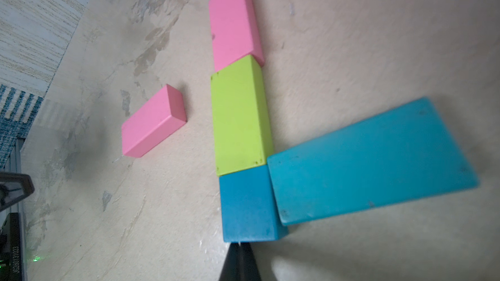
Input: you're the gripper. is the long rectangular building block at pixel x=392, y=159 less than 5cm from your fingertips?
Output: No.
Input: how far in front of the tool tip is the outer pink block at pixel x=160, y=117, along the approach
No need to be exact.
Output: 7cm more.
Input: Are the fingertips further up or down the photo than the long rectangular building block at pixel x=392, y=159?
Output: The fingertips are further down in the photo.
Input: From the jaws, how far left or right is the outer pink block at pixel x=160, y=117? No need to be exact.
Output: 6cm left to line up with the outer pink block at pixel x=160, y=117.
